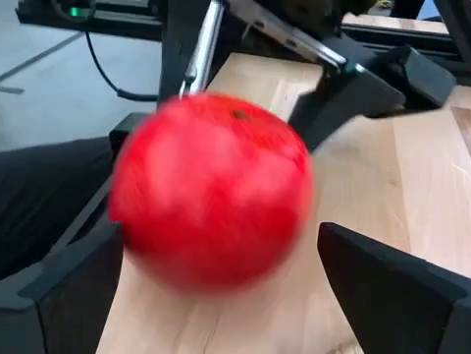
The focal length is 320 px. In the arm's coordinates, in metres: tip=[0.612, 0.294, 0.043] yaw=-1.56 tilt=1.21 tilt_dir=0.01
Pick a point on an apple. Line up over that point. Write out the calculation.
Apple: pixel (211, 192)
Spot straight below the gripper: (227, 231)
Offset right in the picture: about -0.006 m
Offset up in the picture: about -0.001 m
Picture right, in the arm's axes = (cos(yaw), sin(yaw)) = (cos(-1.56), sin(-1.56)) = (0.011, -1.000)
Picture up, in the arm's axes = (-sin(yaw), cos(yaw)) = (1.000, 0.011)
Move = offset right * picture right + offset up * picture up = -0.006 * (0.011, -1.000) + (-0.001) * (1.000, 0.011) = (-0.001, 0.006) m
New position = tip + move = (0.612, 0.294) + (-0.001, 0.006) = (0.611, 0.300) m
Length of the move = sqrt((-0.001)^2 + 0.006^2) = 0.006 m
Lined up already (within 0.02 m)? 0.006 < 0.02, so yes
